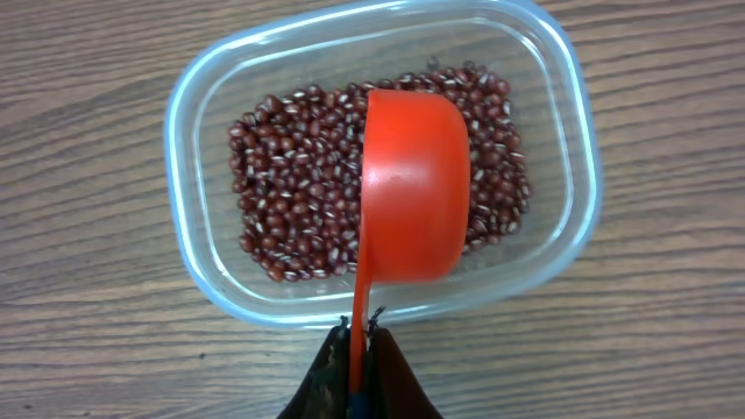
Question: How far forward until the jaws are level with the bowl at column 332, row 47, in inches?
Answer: 6.4 inches.

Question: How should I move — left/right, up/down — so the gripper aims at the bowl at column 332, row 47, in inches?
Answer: 0.9 inches to the left; 2.6 inches up.

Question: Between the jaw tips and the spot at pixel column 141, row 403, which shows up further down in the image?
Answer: The spot at pixel column 141, row 403.

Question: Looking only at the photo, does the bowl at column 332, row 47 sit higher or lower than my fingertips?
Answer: Higher.

